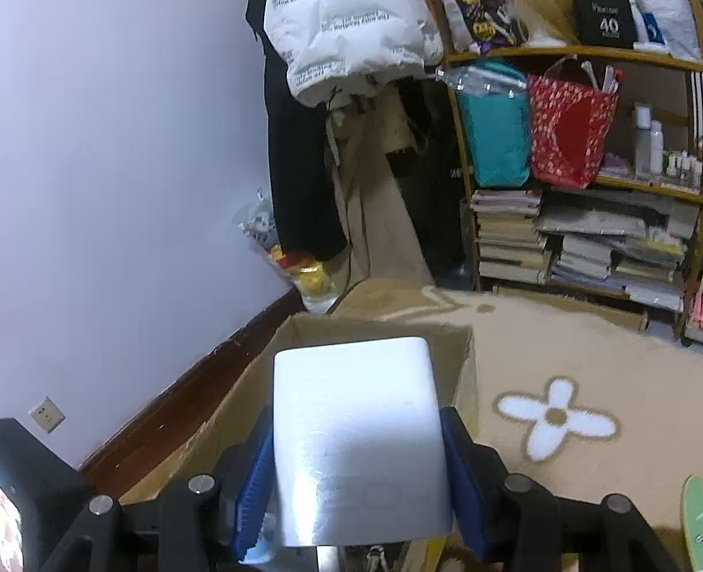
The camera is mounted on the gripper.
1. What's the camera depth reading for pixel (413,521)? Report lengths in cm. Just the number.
7.6
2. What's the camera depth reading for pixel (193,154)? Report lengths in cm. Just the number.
94.7
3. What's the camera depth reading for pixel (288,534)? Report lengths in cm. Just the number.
7.8
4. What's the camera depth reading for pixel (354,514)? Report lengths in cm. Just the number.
7.9
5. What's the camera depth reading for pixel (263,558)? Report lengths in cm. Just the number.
11.9
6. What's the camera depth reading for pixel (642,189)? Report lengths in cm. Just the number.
62.8
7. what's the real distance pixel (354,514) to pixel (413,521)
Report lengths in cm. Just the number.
1.6
